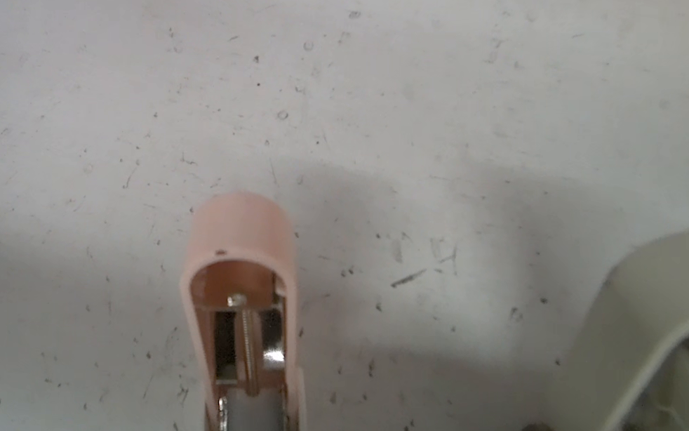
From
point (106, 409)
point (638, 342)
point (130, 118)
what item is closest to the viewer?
point (638, 342)

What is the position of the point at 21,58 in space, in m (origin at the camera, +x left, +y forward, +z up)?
(0.128, 0.163, 0.059)

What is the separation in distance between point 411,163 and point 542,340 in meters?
0.062

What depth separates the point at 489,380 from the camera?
0.499 ft

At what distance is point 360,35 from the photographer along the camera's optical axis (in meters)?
0.182

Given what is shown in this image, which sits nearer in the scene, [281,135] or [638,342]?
[638,342]

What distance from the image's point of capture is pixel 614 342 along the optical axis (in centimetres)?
10.6

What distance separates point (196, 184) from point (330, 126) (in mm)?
51

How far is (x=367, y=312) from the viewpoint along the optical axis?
0.500 ft

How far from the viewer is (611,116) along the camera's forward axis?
0.596 feet

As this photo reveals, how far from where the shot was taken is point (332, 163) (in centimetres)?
16.5

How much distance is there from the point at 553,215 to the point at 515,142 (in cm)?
2.5

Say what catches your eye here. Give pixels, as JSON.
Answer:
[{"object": "small pink stapler", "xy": [239, 253]}]

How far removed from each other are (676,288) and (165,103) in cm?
14.7

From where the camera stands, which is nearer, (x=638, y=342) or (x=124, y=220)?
(x=638, y=342)

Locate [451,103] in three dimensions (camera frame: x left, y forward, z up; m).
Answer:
(-0.035, 0.177, 0.037)

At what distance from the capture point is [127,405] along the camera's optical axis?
13.5cm

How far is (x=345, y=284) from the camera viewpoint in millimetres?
154
